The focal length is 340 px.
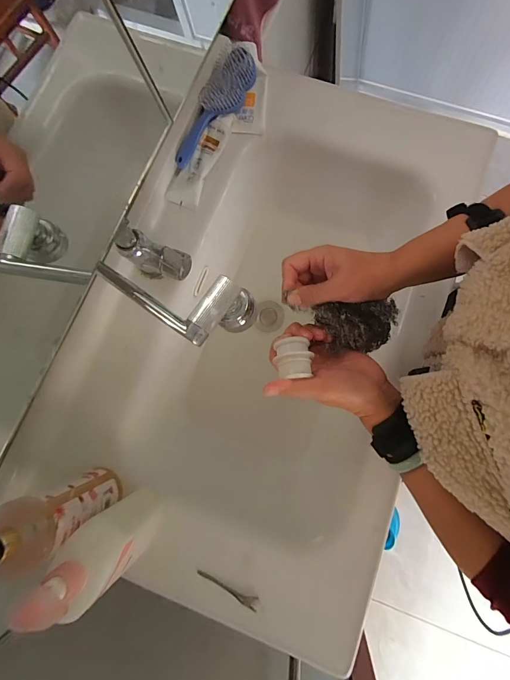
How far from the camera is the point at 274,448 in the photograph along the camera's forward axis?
0.595 meters

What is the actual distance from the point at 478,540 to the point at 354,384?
0.544 ft

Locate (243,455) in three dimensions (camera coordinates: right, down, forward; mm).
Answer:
(-11, 182, 581)

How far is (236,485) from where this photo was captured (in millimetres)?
538

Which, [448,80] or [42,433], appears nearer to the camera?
[42,433]

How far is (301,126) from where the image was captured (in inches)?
21.01

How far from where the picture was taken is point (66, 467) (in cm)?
50.5

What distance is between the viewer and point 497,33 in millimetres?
1022

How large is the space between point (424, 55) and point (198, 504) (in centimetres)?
174.6

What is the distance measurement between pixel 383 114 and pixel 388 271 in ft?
1.275

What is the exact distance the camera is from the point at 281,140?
1.770 ft

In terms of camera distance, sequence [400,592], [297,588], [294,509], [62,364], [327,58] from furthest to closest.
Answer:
[400,592] → [327,58] → [62,364] → [294,509] → [297,588]

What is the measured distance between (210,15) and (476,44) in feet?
4.092

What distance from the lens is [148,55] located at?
57.9 centimetres

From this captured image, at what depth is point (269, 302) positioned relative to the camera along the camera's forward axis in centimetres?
66.0

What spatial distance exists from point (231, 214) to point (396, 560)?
1384mm

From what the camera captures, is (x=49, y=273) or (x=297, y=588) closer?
(x=49, y=273)

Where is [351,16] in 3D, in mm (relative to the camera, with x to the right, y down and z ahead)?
(378, -1262, 1144)

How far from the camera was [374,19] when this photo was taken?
3.753 feet

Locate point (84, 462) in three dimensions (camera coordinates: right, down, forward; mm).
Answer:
(-224, 160, 518)

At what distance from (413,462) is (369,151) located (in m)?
0.493

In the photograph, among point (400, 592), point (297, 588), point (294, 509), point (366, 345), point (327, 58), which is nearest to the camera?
point (366, 345)

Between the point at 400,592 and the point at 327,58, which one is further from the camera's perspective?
the point at 400,592
